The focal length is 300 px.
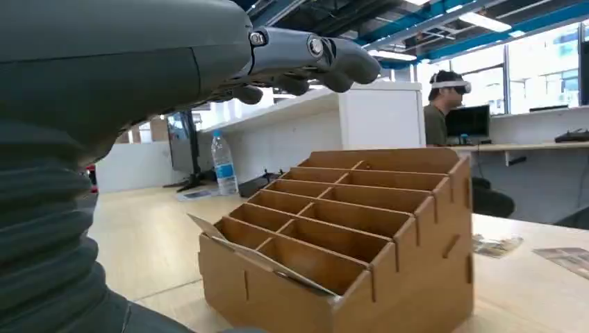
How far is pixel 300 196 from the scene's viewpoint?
0.27 metres

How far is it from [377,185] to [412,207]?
0.05 meters

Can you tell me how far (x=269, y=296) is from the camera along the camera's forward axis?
194 mm

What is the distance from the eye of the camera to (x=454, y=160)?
23.0 cm

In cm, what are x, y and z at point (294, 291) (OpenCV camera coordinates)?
(-0.3, 7.2, 17.2)

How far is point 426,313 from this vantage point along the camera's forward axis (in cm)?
19.9

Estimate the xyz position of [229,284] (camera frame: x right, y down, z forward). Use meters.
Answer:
(-0.057, 0.095, 0.240)

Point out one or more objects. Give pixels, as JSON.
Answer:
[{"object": "thin card", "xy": [258, 257]}]

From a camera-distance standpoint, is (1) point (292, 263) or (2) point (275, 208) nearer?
(1) point (292, 263)

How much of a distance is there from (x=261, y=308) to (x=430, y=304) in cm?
11.6

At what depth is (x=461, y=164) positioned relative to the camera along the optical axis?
21.8 cm

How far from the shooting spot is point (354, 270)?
6.82 inches

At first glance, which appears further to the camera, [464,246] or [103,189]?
[103,189]

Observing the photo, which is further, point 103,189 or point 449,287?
point 103,189

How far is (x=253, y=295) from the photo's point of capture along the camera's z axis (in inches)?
8.31

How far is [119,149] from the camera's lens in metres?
1.21

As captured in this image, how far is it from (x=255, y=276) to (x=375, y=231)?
89 mm

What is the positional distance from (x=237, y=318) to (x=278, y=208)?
10.5 cm
